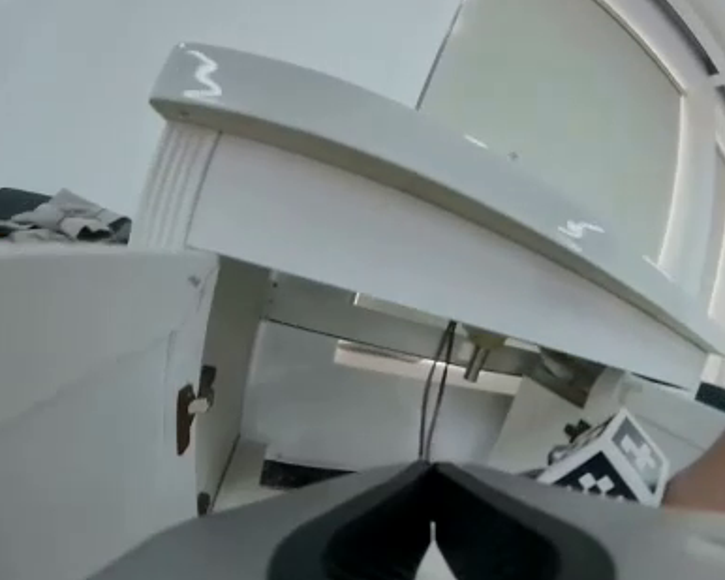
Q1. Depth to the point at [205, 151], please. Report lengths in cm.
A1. 19.8

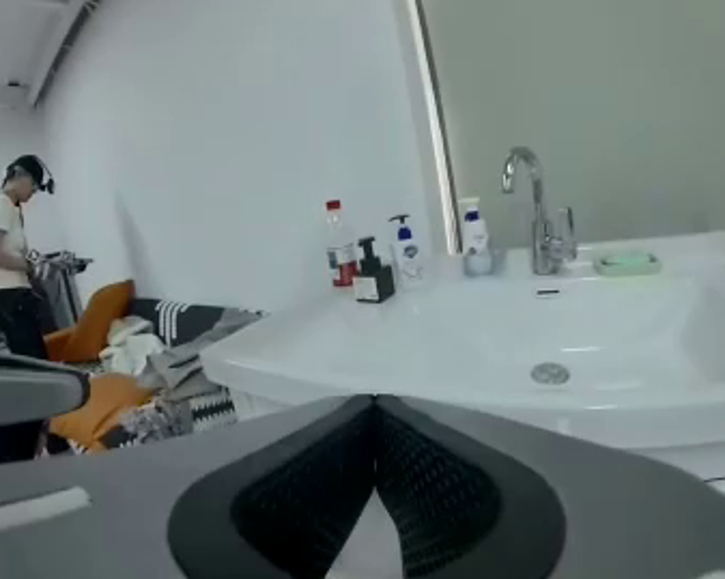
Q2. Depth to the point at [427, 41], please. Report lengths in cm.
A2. 73.5

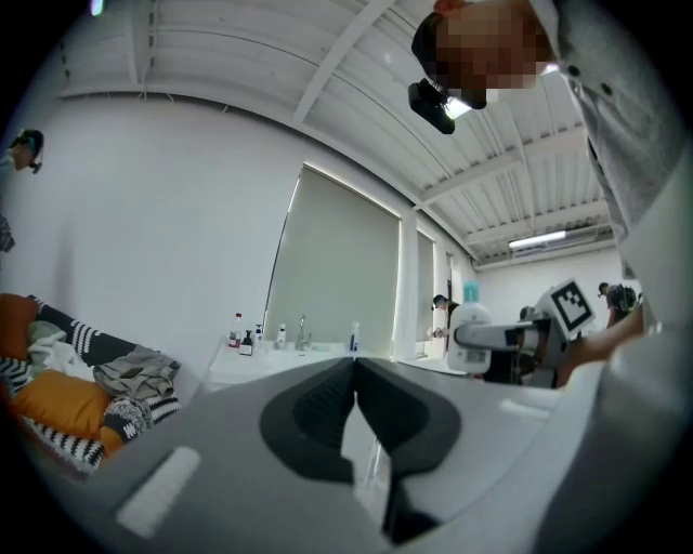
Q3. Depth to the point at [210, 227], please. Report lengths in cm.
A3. 86.3

